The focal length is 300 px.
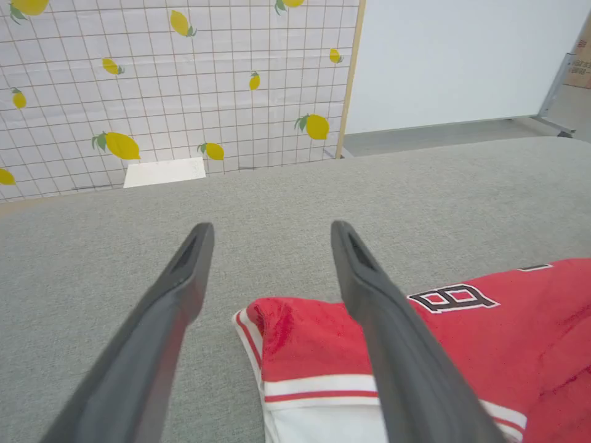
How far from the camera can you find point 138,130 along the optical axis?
789mm

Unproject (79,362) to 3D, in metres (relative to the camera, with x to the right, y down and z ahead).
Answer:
(-0.162, 0.107, 0.208)

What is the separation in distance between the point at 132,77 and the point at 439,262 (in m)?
0.790

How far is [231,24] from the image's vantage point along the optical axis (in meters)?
0.713

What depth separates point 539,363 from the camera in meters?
0.235

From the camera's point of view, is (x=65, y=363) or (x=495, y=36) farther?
(x=495, y=36)

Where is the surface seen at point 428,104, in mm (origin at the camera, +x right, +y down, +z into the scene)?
(555, -491, 1301)

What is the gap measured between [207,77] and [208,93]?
0.137 ft

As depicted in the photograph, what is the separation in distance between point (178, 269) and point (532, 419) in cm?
25.5

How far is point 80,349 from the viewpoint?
0.707 ft

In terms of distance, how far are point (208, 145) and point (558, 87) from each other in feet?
5.371

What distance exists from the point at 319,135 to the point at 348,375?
890mm

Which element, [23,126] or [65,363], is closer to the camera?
[65,363]

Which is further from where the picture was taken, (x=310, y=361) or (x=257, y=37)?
(x=257, y=37)

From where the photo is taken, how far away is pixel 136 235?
1.022 feet

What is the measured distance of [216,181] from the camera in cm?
41.4

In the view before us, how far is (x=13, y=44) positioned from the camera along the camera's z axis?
57.0 cm

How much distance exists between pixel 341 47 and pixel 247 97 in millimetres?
300

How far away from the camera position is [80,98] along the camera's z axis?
688mm

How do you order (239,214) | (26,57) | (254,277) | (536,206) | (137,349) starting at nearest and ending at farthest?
1. (137,349)
2. (254,277)
3. (239,214)
4. (536,206)
5. (26,57)

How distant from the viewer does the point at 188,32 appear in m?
0.689

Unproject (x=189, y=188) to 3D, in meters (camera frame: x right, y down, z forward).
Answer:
(-0.144, -0.045, 0.395)

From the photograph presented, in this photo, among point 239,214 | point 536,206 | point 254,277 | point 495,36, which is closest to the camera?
point 254,277
